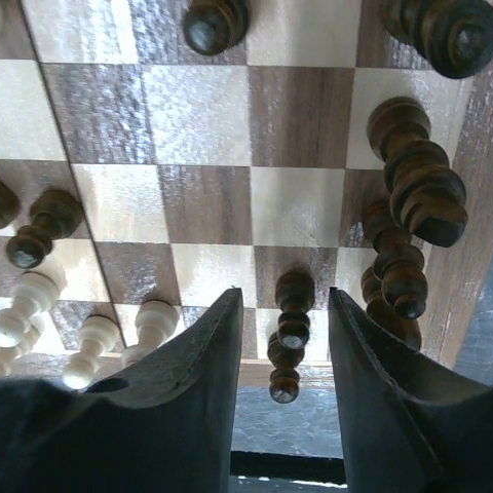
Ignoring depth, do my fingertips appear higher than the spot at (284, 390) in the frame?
yes
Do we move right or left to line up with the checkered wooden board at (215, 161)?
left
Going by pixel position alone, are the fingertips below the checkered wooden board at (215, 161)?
yes
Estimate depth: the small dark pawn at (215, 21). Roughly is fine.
around 4in
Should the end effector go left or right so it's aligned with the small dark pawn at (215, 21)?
left
